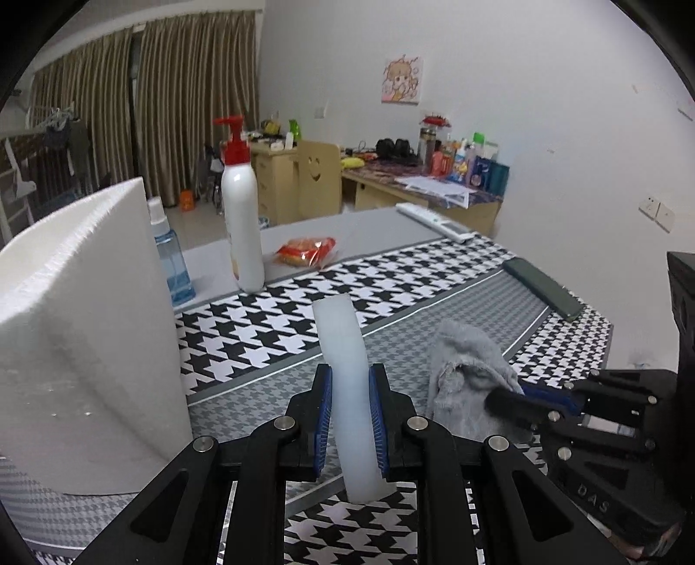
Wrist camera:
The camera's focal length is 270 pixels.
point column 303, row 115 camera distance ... 202.2 centimeters
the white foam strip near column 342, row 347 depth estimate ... 13.2 centimeters
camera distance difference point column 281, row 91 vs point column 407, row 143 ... 97.5 centimeters
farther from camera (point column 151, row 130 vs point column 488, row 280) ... point column 151, row 130
